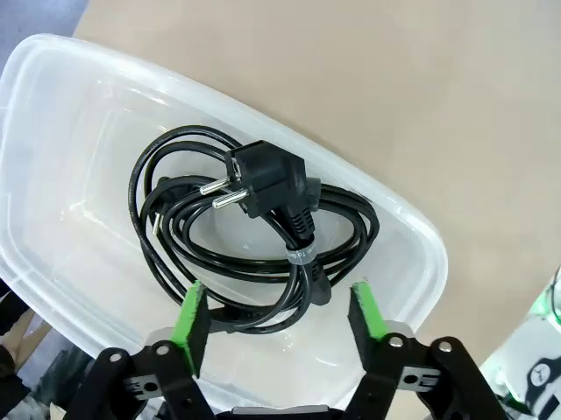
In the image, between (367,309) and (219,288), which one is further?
(219,288)

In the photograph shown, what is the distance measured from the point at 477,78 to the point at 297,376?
1.103 feet

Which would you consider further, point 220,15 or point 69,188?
point 69,188

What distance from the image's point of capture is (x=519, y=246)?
26.2 centimetres

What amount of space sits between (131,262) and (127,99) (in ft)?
0.519

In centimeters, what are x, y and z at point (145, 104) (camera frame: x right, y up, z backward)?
(-12.0, 10.1, -25.9)

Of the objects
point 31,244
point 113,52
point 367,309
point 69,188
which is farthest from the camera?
point 69,188

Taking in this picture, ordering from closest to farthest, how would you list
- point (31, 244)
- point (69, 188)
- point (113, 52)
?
point (113, 52) < point (31, 244) < point (69, 188)

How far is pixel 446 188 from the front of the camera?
257 mm

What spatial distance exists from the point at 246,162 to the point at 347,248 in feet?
0.397

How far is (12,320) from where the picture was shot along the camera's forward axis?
36.30 inches

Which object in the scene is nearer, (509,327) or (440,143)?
(440,143)

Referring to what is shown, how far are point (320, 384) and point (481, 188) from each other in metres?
0.270

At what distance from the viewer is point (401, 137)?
25.0 cm

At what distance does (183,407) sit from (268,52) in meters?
0.254

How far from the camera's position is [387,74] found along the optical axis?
0.774ft

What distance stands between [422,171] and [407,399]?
281 mm

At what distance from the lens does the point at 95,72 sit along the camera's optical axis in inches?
8.93

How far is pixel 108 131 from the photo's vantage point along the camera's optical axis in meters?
0.268

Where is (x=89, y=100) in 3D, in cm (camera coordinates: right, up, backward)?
(-17.6, 10.8, -24.6)

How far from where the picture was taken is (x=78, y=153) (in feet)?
0.879

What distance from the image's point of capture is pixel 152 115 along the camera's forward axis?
26.1cm

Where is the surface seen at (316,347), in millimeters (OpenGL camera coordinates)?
(39, -140, -319)
